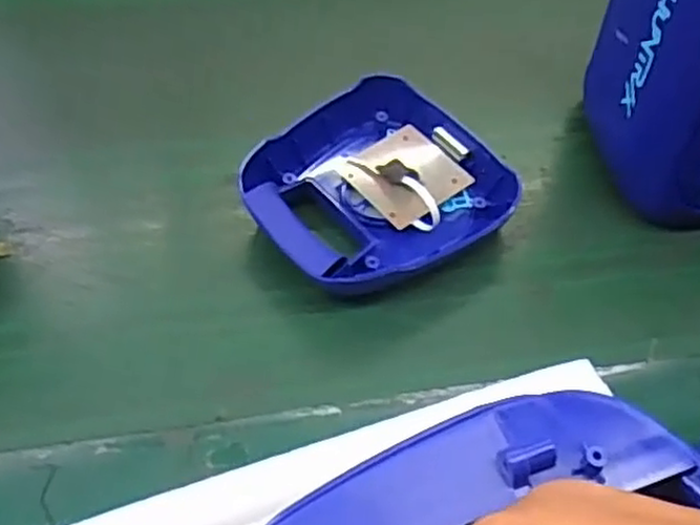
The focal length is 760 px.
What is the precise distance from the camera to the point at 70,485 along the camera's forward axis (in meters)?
0.444

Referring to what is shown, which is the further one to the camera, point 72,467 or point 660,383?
point 660,383

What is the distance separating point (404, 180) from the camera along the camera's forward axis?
553mm

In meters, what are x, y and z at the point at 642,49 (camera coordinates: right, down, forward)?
(0.207, -0.150, 0.529)

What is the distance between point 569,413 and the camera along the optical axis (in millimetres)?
220

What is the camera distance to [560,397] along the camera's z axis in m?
0.223

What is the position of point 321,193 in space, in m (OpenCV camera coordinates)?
(-0.021, -0.052, 0.574)

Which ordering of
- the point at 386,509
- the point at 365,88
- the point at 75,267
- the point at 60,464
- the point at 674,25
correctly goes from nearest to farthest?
the point at 386,509
the point at 60,464
the point at 674,25
the point at 75,267
the point at 365,88

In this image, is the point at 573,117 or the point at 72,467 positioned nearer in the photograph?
the point at 72,467

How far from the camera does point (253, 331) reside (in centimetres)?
52.1

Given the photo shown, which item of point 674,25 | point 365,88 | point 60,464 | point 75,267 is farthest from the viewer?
point 365,88

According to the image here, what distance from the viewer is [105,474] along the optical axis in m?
0.450

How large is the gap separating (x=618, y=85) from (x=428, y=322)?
0.234 metres

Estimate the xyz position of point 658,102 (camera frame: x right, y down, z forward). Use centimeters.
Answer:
(21.9, -11.4, 53.2)

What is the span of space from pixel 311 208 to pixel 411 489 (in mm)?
393

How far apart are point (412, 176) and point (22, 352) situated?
0.294 metres

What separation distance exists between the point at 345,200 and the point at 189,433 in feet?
0.686

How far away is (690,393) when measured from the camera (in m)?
0.499

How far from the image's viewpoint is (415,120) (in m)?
0.623

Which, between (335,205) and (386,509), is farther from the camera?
(335,205)

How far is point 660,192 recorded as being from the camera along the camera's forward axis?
0.558 meters

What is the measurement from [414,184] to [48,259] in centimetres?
27.1

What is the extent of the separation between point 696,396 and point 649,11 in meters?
0.262
